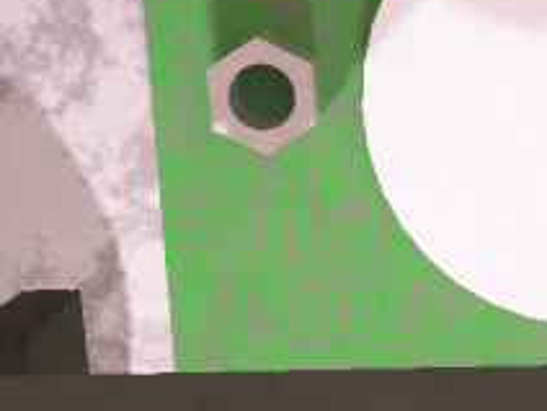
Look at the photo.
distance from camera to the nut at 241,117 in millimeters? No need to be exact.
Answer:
192 millimetres
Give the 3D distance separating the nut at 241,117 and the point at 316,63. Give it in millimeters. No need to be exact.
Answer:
17 millimetres
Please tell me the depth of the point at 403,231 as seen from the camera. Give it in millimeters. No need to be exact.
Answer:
202 millimetres
